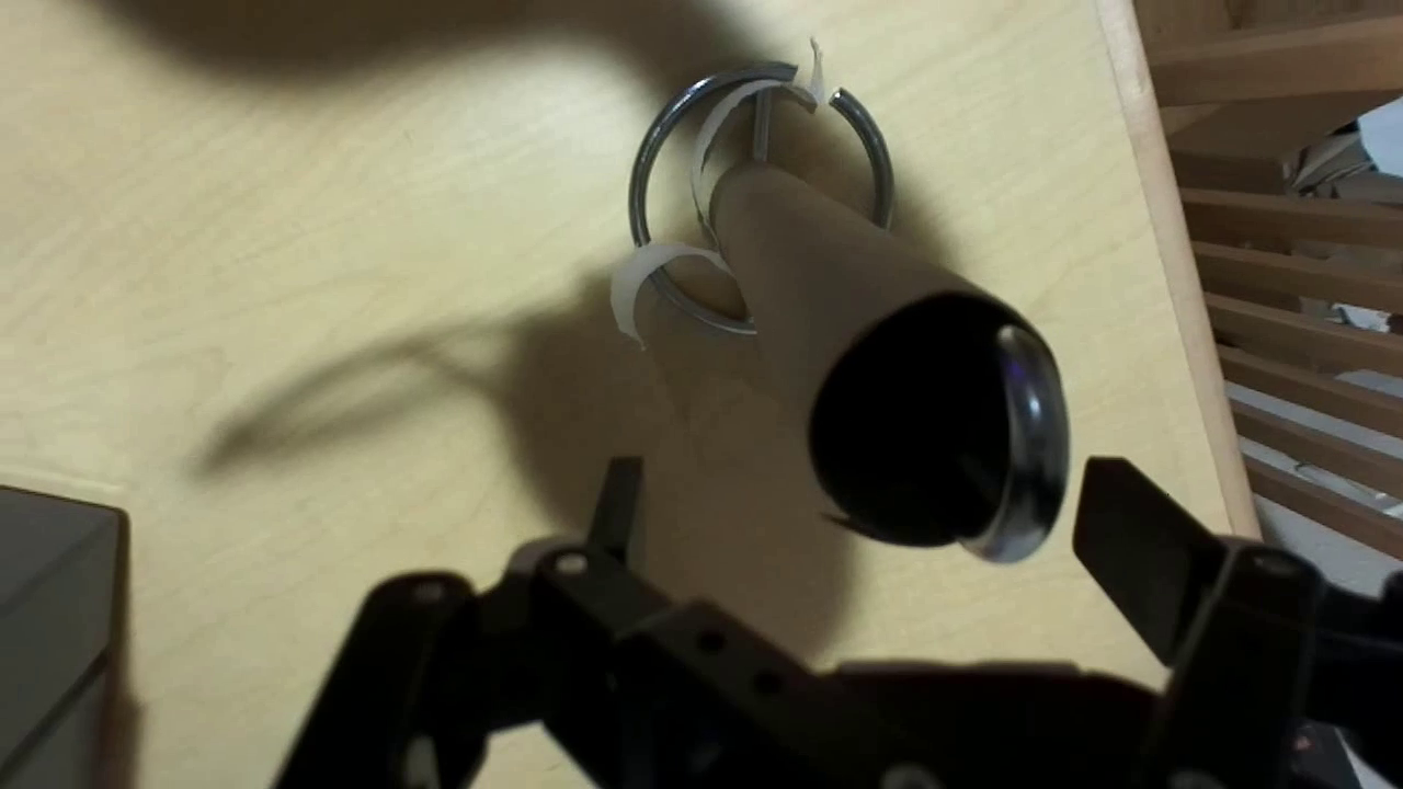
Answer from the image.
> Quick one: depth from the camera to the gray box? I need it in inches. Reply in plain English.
About 15.4 in from the camera.
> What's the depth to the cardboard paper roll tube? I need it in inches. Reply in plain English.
I'd estimate 5.7 in.
